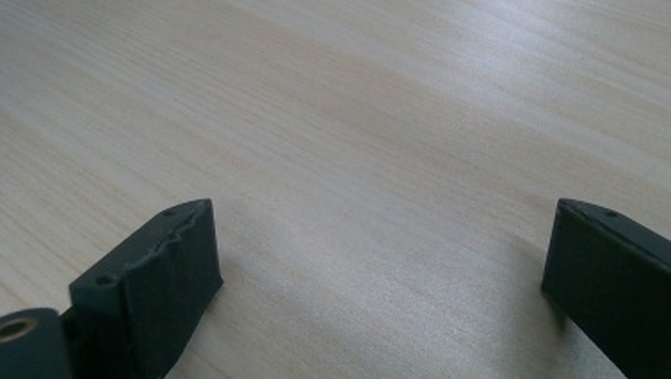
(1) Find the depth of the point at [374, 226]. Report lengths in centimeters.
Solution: 11.0 centimeters
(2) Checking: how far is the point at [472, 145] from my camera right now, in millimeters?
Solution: 121 millimeters
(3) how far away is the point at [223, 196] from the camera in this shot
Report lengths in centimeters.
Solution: 11.5 centimeters
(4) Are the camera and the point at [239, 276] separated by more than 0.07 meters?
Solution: yes
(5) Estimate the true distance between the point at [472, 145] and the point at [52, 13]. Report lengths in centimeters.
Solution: 16.9 centimeters
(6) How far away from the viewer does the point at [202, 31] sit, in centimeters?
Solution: 14.8 centimeters
